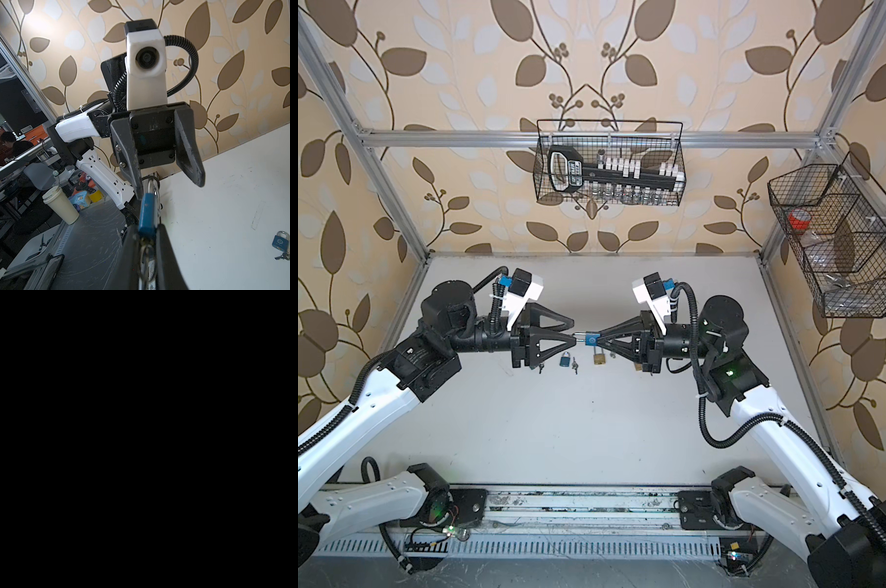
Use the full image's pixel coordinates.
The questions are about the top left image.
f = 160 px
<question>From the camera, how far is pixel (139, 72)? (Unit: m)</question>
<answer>approx. 0.159 meters</answer>
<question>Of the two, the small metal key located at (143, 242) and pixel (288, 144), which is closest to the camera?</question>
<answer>the small metal key located at (143, 242)</answer>
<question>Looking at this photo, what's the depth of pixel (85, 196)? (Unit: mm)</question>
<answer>approx. 901 millimeters</answer>
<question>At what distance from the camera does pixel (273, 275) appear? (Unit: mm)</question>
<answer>approx. 335 millimeters</answer>
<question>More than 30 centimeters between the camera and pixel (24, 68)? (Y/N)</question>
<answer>Y</answer>
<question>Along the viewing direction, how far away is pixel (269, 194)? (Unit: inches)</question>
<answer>approx. 18.5 inches</answer>
